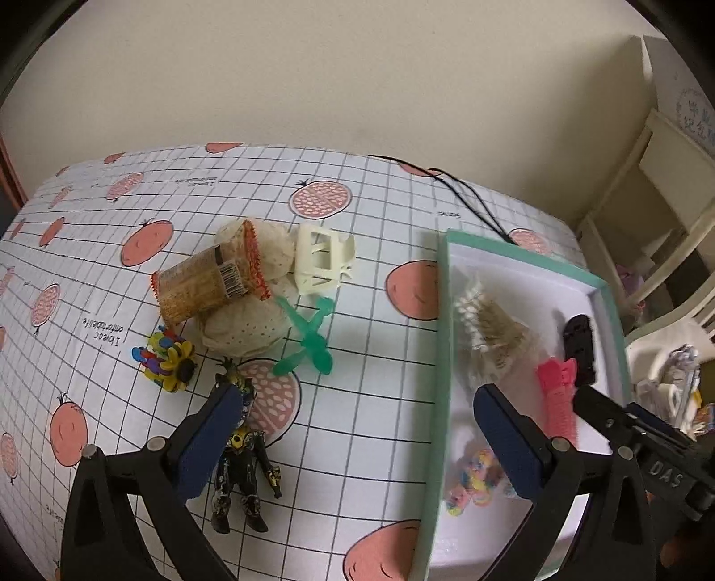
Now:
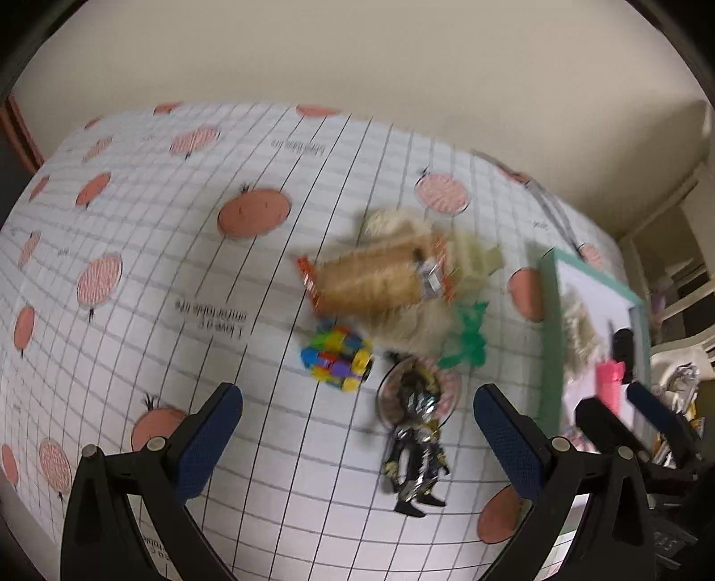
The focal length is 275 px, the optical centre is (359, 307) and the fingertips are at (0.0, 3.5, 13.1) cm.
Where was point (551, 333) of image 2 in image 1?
[443, 329]
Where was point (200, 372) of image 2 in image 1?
[90, 374]
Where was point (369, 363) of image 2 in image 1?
[186, 363]
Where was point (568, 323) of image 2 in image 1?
[463, 314]
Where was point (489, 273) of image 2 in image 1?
[345, 267]
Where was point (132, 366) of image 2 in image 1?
[54, 371]
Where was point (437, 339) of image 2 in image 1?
[259, 341]
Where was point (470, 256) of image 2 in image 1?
[317, 252]
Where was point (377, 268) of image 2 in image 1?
[192, 273]
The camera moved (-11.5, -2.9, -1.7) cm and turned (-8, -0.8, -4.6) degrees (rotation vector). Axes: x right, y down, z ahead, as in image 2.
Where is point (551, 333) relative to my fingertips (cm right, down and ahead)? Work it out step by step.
Match in image 1: (443, 329)
Lens distortion: too large to triangulate
Depth by eye ≈ 20.9 cm
Right of the camera ≈ 17.9 cm
Down from the camera ≈ 2.4 cm
From the fingertips = (right, down, depth) - fingertips = (17.9, 2.4, 20.9) - (0.0, 3.5, 13.1) = (17.9, -1.1, 7.8) cm
Between the fingers? no
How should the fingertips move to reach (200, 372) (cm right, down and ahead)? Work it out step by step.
Match in image 1: (90, 374)
Lens distortion: too large to triangulate
Depth by eye ≈ 16.8 cm
Right of the camera ≈ -11.3 cm
Down from the camera ≈ 4.6 cm
From the fingertips = (right, down, depth) - fingertips = (-11.3, 4.6, 16.8) - (0.0, 3.5, 13.1) = (-11.3, 1.1, 3.7) cm
Between the fingers? no
